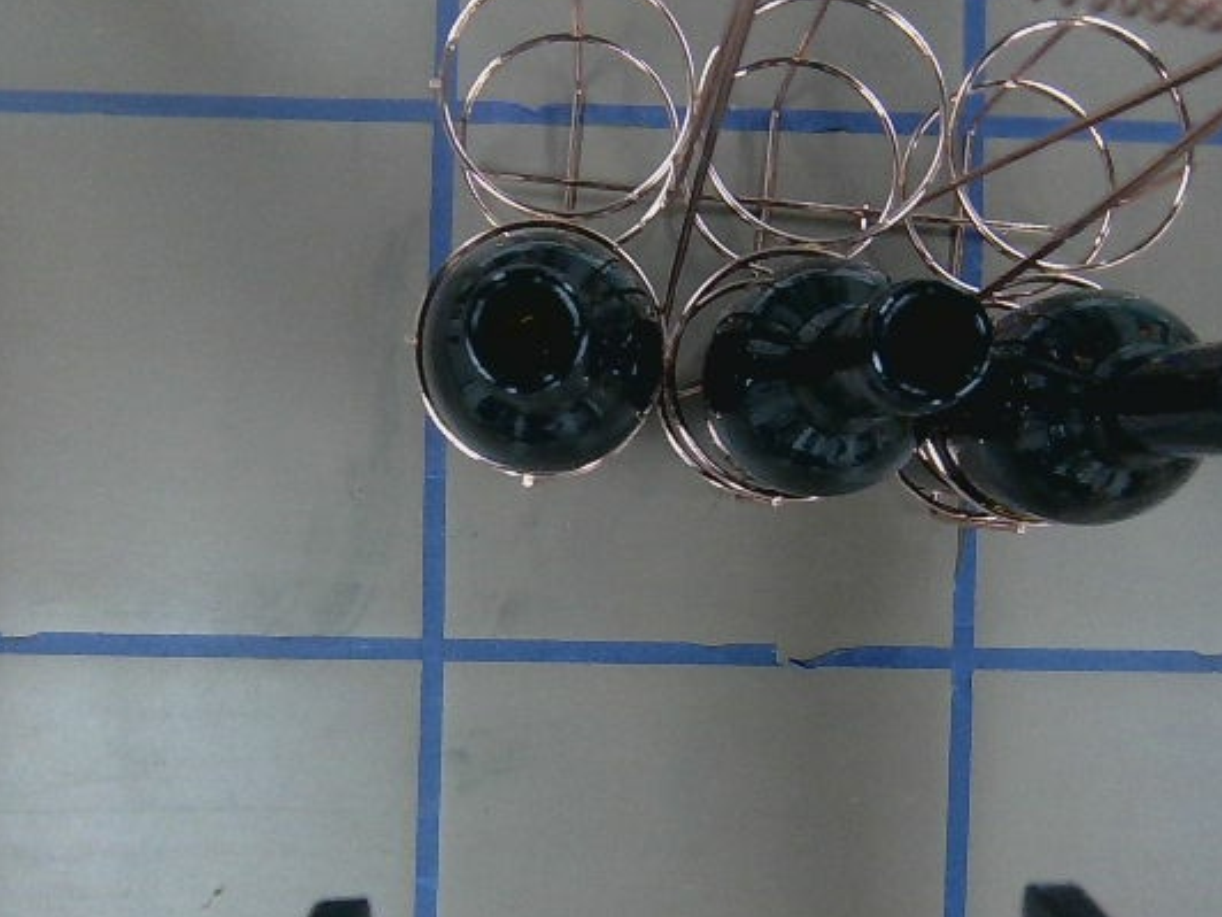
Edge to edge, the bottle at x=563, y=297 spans 0.08 metres.
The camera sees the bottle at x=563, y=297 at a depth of 0.22 metres.
